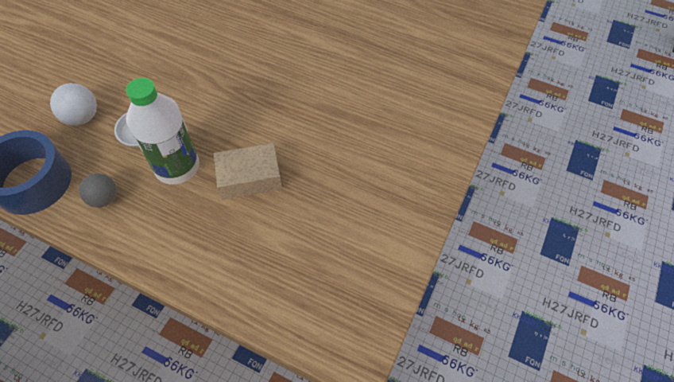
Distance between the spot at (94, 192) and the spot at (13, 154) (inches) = 6 inches
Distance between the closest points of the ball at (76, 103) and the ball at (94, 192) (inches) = 4 inches
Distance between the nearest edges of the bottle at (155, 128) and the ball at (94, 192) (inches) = 2 inches
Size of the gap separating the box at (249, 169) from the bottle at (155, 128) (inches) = 1 inch
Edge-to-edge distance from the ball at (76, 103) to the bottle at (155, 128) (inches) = 4 inches
